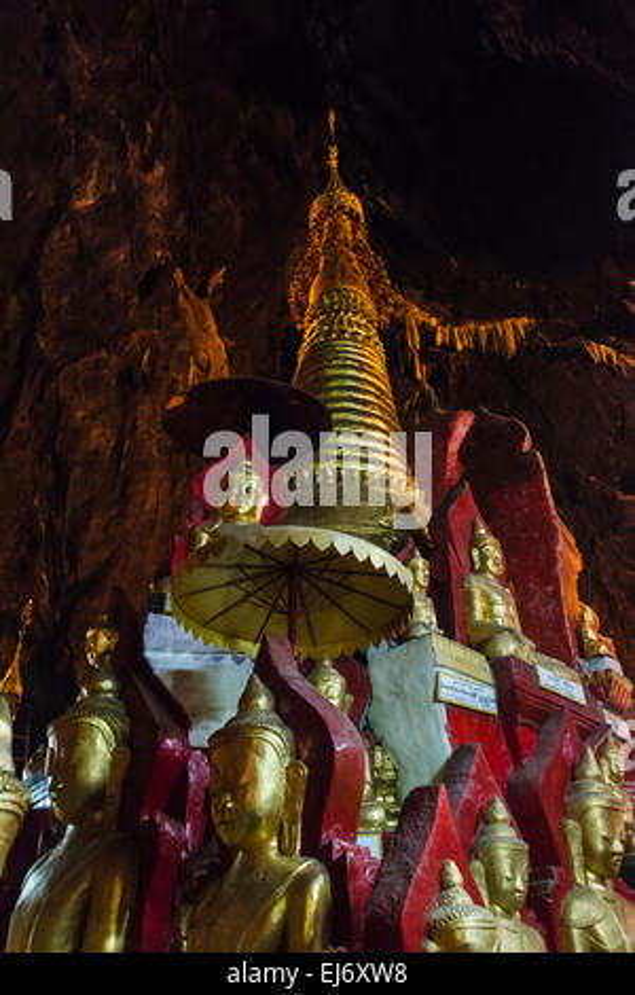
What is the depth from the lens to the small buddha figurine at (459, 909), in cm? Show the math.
Edges: (450, 859), (450, 952)
Actual size across the line of sight ≈ 32.4 cm
Size in pixels = 952 − 859 = 93 px
Focal length ≈ 820 px
Distance from the camera = focal length × actual size / size in pixels = 820 × 32.4 / 93 = 285.7 cm
